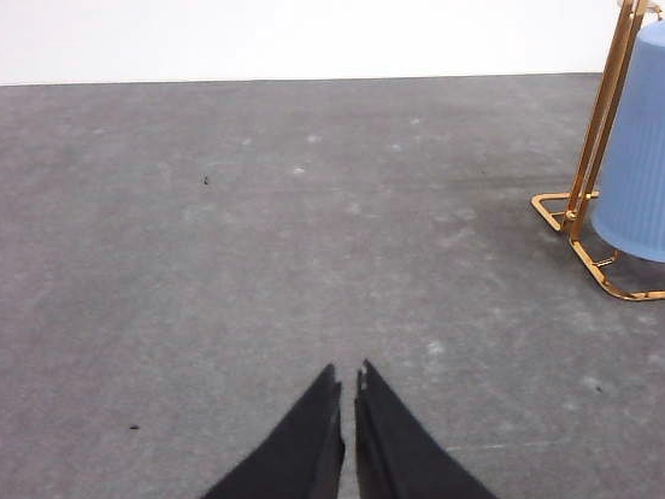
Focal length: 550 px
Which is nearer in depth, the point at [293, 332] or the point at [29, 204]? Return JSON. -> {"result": "point at [293, 332]"}
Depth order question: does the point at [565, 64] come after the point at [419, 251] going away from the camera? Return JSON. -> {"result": true}
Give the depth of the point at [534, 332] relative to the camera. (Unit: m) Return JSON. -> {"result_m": 0.302}
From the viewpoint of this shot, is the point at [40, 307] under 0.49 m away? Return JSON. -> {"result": true}
